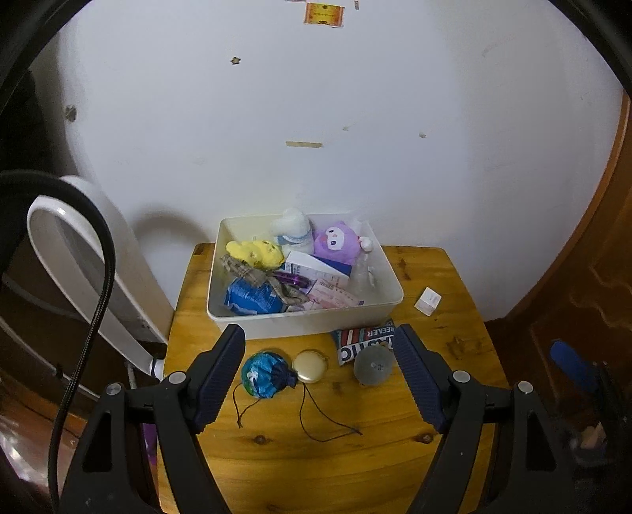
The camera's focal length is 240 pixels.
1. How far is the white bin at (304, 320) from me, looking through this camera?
354 millimeters
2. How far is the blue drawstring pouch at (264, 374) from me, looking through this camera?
312 millimeters
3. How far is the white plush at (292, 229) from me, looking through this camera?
436 millimeters
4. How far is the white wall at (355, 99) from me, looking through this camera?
344 millimeters
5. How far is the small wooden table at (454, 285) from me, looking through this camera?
521 millimeters
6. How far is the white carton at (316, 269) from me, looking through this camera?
416 millimeters
